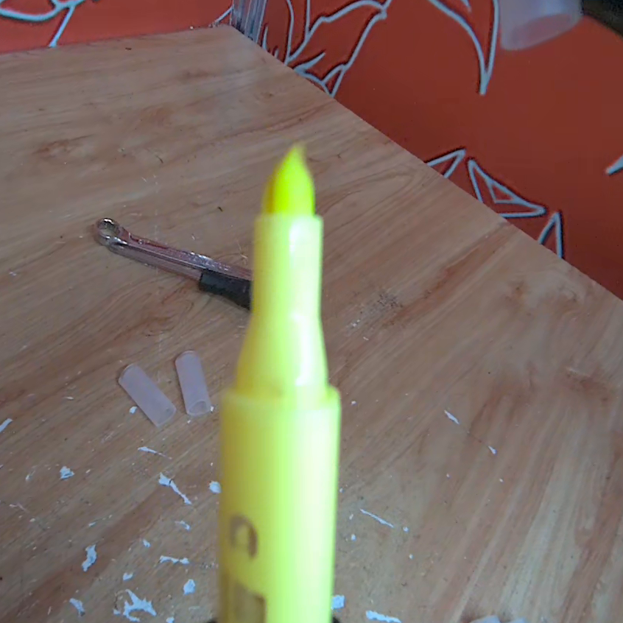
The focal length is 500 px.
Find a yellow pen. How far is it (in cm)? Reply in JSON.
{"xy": [280, 431], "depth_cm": 5.5}
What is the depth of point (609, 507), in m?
0.339
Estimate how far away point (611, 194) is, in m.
0.550
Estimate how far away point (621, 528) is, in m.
0.330
